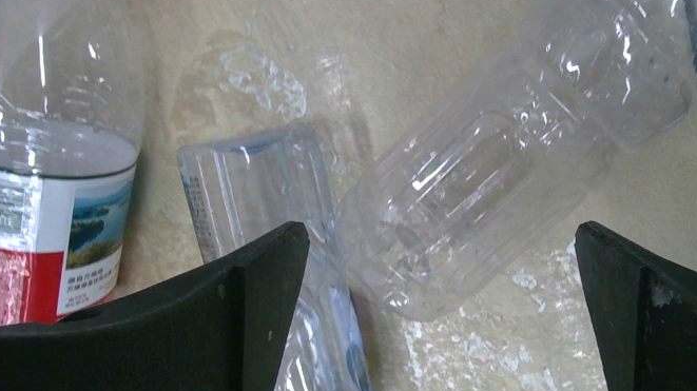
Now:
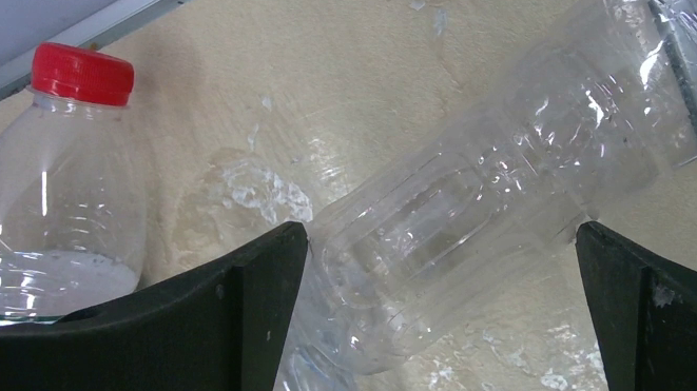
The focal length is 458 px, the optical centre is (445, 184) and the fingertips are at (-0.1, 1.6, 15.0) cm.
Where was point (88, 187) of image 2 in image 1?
[87, 59]
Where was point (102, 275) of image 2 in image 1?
[104, 148]
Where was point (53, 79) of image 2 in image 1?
out of view
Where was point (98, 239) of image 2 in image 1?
[99, 113]
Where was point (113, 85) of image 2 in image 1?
out of view
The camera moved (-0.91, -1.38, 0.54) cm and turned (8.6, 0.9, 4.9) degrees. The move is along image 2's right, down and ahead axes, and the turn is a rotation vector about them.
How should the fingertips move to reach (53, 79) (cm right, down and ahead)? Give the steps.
Same point in image 1: out of view, so can't triangulate
Depth ~ 17.2 cm
Right of the camera ~ -15.1 cm
Down from the camera ~ -4.0 cm
From the fingertips = (right, down, depth) - fingertips = (-15.1, -4.0, 17.2) - (-0.1, 1.6, 15.0) = (-15.0, -5.6, 2.2) cm
Between the fingers? no
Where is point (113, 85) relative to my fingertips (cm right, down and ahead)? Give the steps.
Same point in image 1: out of view, so can't triangulate
Depth ~ 18.2 cm
Right of the camera ~ -13.5 cm
Down from the camera ~ -4.0 cm
From the fingertips = (right, down, depth) - fingertips = (-13.5, -4.0, 18.2) - (-0.1, 1.6, 15.0) = (-13.4, -5.6, 3.2) cm
Between the fingers? no
